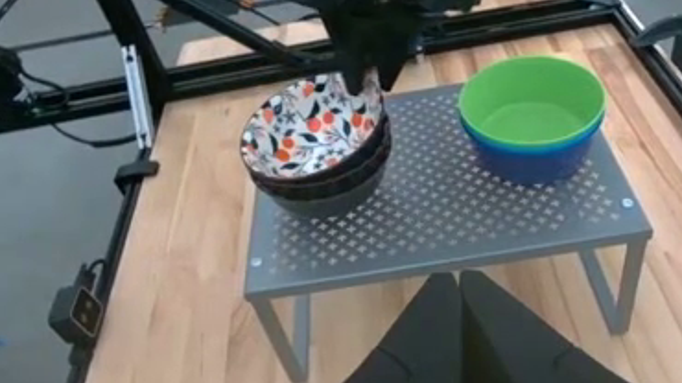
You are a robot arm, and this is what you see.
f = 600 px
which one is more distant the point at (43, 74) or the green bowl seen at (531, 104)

The point at (43, 74).

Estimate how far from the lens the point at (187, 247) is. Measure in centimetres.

~74 centimetres.

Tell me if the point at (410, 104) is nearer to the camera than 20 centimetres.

No.

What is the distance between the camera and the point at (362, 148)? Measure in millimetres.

~441 millimetres.

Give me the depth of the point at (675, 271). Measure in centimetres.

~57 centimetres.

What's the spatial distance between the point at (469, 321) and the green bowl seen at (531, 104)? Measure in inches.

~18 inches.

